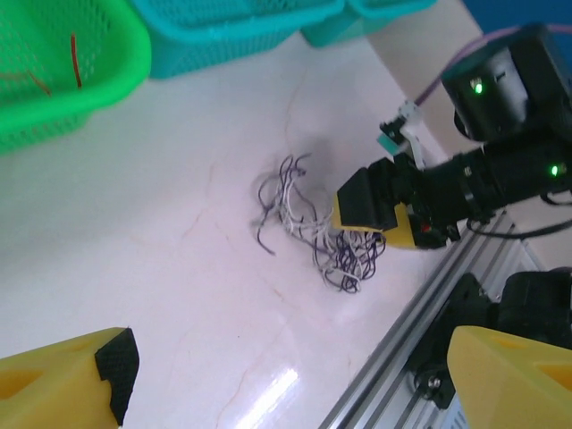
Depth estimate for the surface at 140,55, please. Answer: 9.8 inches
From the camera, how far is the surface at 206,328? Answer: 11.9 inches
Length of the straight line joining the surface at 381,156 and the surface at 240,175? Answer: 9.3 inches
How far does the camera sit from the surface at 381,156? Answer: 20.2 inches
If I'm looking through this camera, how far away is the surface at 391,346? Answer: 15.9 inches
